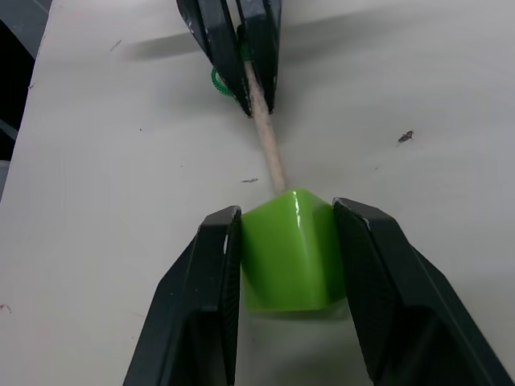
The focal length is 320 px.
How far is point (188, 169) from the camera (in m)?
0.120
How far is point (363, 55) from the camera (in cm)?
13.4
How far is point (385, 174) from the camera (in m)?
0.107
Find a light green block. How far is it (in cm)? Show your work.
Position in the image: (287, 245)
Edges: (283, 193), (297, 311)
Apparent size = √((297 - 283)² + (311 - 193)²) = 119 px
Real size ≈ 3.1 cm
Distance = focal length · real size / apparent size = 320 · 3.1 / 119 = 8.3 cm
